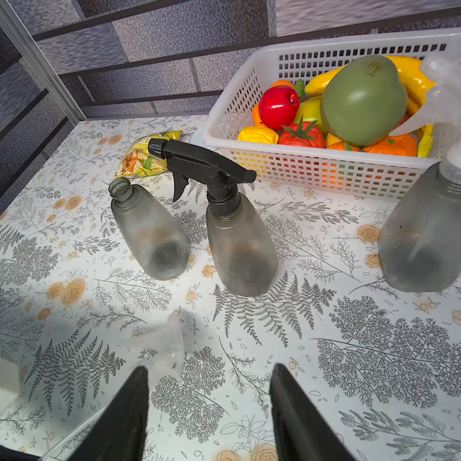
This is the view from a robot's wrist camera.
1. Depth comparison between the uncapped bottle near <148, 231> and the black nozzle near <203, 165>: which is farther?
the uncapped bottle
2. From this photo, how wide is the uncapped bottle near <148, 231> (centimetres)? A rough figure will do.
~7 centimetres
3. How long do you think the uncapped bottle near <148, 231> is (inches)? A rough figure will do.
~6 inches
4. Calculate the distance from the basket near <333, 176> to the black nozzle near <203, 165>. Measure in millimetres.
~228 millimetres
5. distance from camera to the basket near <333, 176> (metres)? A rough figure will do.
~0.36 metres
